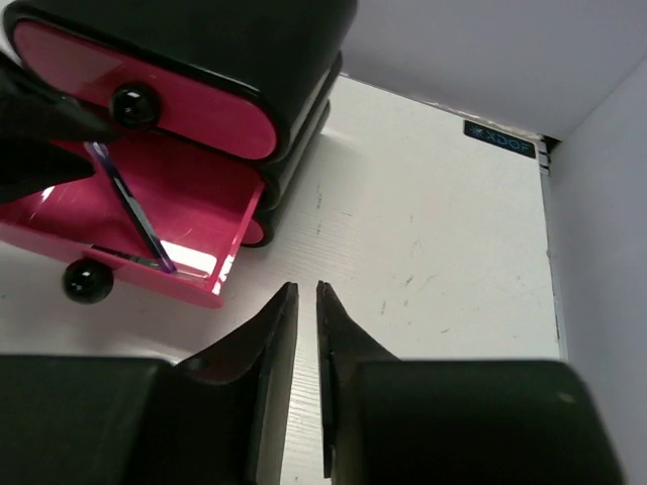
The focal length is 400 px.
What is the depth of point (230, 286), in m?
0.36
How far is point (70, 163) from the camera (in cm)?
24.9
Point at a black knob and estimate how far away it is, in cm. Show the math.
Location: (88, 280)
Edge pixels: (88, 259), (88, 303)
Apparent span = 303 - 259 = 44 px
Physical span ~ 2.9 cm
Distance = focal length * physical span / apparent span = 400 * 2.9 / 44 = 26.4 cm
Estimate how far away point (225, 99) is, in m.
0.24
